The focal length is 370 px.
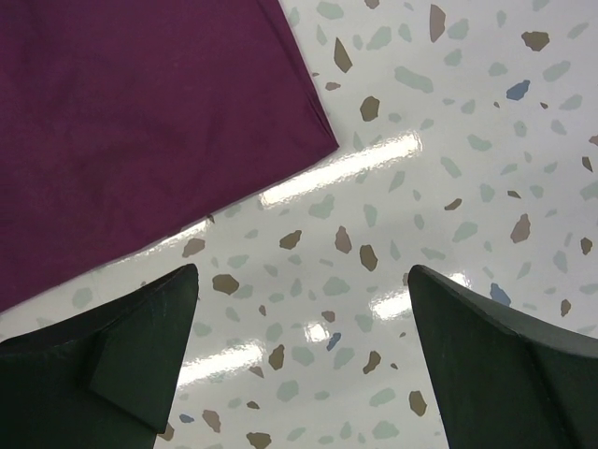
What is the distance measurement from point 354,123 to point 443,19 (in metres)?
0.101

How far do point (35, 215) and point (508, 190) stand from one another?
0.368m

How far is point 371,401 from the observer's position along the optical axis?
282 mm

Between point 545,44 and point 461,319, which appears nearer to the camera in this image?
point 461,319

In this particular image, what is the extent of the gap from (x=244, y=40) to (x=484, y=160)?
0.663 ft

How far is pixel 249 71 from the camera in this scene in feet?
0.913

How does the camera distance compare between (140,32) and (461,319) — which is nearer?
(461,319)

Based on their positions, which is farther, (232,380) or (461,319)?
(232,380)

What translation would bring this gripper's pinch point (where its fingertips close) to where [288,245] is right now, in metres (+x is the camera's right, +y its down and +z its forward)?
(-0.013, -0.006, 0.133)

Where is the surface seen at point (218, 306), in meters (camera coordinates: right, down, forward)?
(-0.069, 0.059, 0.287)

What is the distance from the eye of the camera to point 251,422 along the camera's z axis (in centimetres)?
28.8

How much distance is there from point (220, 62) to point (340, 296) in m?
0.201

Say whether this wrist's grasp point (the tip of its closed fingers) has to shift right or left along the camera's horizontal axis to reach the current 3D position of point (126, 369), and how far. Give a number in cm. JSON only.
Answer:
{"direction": "left", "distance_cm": 4.3}

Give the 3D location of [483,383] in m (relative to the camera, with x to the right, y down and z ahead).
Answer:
(0.043, 0.037, 0.088)

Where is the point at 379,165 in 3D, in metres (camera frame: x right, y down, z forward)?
(0.055, -0.049, 0.276)

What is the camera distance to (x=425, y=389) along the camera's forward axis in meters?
0.280

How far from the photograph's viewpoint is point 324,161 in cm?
27.8

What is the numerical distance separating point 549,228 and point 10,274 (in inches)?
16.63

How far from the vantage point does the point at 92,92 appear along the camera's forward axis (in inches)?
11.24

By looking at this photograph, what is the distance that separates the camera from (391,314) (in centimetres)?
27.9

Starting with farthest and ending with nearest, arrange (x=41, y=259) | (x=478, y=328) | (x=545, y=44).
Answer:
(x=41, y=259)
(x=545, y=44)
(x=478, y=328)

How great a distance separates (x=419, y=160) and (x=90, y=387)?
0.252 m

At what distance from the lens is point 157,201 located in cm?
28.6

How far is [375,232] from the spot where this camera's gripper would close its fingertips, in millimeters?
140

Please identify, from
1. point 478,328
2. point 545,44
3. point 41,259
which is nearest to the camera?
point 478,328

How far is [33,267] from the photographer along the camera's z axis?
0.292 meters

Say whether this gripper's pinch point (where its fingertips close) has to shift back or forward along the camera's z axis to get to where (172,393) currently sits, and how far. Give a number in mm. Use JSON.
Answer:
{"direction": "back", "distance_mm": 28}
